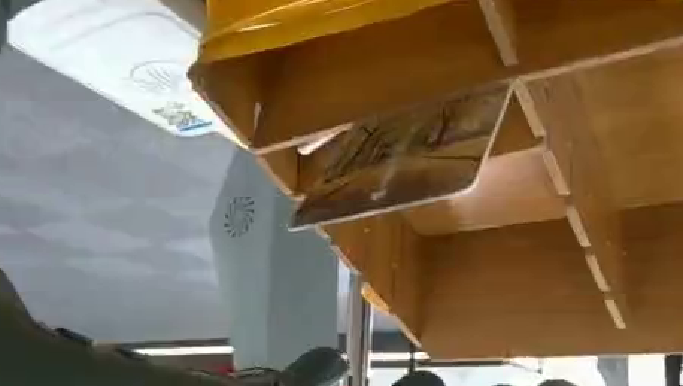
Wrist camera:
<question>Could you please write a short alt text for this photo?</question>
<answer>A tilted view of a wooden compartment structure with a glossy panel, beside pale surfaces bearing round swirl-like markings.</answer>
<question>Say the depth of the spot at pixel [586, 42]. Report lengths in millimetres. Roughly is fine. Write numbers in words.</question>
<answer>One hundred sixty-four millimetres.</answer>
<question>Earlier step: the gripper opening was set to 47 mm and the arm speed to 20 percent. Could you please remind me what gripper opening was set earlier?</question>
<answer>47 mm</answer>
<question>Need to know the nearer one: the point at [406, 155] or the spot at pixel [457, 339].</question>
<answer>The point at [406, 155].</answer>
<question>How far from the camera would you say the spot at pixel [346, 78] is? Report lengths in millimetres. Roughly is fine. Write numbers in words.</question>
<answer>Two hundred fourteen millimetres.</answer>
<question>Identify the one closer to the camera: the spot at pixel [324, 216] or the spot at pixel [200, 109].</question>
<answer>The spot at pixel [324, 216].</answer>
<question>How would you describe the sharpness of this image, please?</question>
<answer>The image is somewhat soft and blurry, with little fine detail.</answer>
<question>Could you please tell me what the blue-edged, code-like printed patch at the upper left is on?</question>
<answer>The white object</answer>
